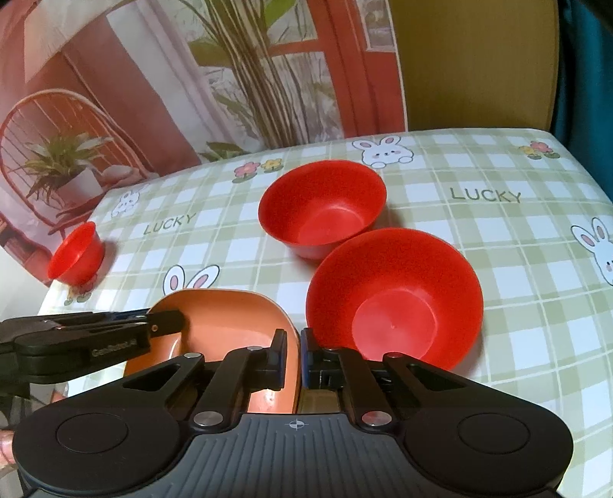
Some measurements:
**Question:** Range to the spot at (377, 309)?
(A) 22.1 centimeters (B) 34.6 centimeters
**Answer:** (A)

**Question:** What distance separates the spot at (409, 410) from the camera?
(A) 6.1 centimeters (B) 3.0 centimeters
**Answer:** (A)

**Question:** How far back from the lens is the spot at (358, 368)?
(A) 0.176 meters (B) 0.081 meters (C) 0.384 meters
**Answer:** (B)

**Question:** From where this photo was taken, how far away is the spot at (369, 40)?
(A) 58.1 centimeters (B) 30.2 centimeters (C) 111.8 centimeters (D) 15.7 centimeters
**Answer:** (B)

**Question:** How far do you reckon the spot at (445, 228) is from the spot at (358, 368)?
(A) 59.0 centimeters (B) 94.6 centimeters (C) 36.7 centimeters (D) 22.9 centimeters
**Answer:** (D)

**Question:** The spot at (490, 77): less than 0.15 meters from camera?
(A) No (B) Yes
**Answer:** (A)

